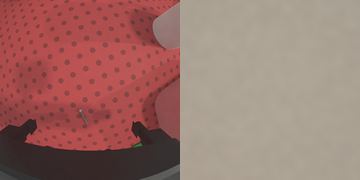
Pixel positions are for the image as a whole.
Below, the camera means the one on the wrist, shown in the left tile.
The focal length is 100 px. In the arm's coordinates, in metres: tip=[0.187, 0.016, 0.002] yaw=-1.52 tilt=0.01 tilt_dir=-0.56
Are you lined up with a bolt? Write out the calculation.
Bolt: at (83, 115)
Where the gripper would land: (85, 109)
Error right in the picture ≈ -0.002 m
Error up in the picture ≈ -0.009 m
Picture right, in the arm's axes = (cos(yaw), sin(yaw)) = (cos(-1.52), sin(-1.52)) = (0.051, -0.999)
Picture up, in the arm's axes = (-sin(yaw), cos(yaw)) = (0.999, 0.051)
Move = error right · picture right + error up · picture up = -0.002 · (0.051, -0.999) + (-0.009) · (0.999, 0.051) = (-0.009, 0.002) m
Target = tip + move = (0.187, 0.016) + (-0.009, 0.002) = (0.178, 0.018) m
Distance to move = √((-0.009)² + 0.002²) = 0.009 m
Lined up (within 0.02 m)? 0.009 < 0.02, so yes
